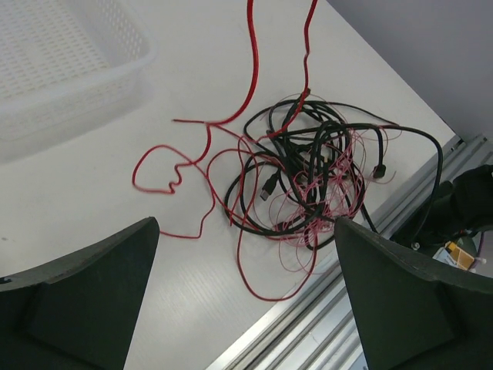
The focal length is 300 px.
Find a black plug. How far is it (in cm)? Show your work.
Pixel: (267, 189)
Edge pixels: (261, 198), (277, 174)
Size in pixels = sqrt((277 - 261)^2 + (198 - 174)^2) = 29 px
Real size ≈ 4.6 cm
Distance = focal length * real size / size in pixels = 300 * 4.6 / 29 = 47.6 cm
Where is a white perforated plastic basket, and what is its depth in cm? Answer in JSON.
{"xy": [74, 55], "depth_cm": 48.4}
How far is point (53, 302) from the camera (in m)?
0.07
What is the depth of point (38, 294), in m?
0.07
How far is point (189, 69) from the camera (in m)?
0.54
